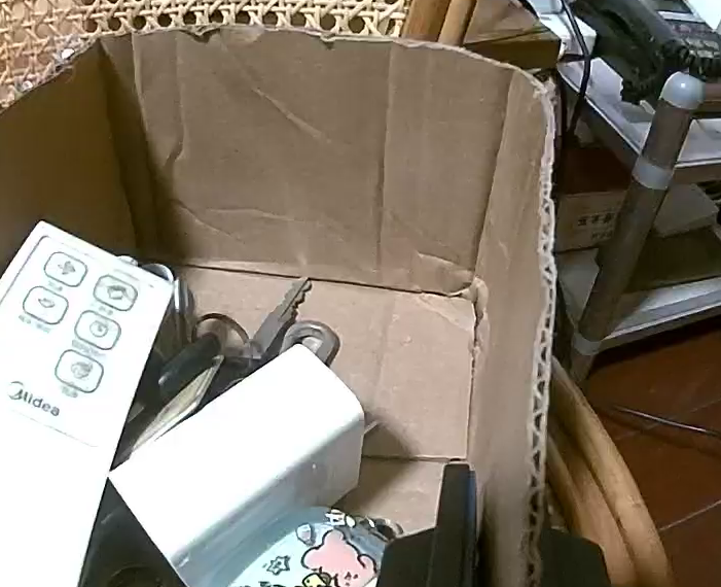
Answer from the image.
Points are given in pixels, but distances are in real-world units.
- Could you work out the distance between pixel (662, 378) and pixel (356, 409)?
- Roughly 764 millimeters in a straight line.
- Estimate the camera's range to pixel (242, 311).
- It's roughly 251 millimeters from the lens.
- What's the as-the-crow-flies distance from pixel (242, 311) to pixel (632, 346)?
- I get 721 millimeters.
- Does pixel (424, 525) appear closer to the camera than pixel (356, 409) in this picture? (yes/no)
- no
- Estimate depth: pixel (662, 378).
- Close to 796 millimeters.
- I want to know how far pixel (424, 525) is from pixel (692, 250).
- They're about 782 millimeters apart.
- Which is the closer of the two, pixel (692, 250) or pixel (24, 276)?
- Pixel (24, 276) is closer to the camera.
